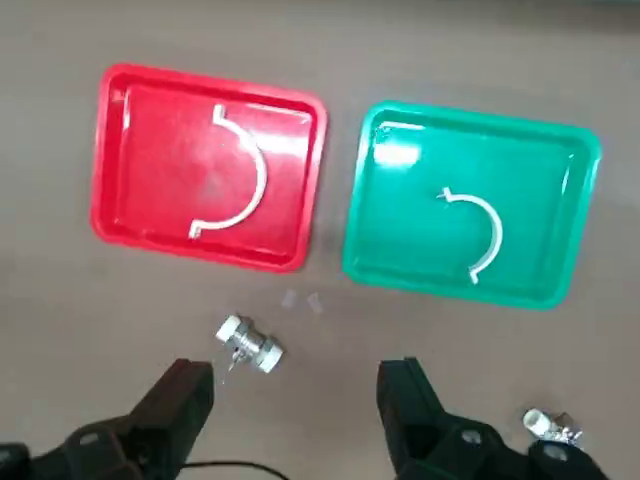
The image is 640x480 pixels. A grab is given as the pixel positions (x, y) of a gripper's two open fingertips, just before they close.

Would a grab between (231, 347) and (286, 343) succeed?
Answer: Yes

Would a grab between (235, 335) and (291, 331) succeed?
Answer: No

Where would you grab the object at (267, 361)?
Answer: [[229, 363], [270, 329]]

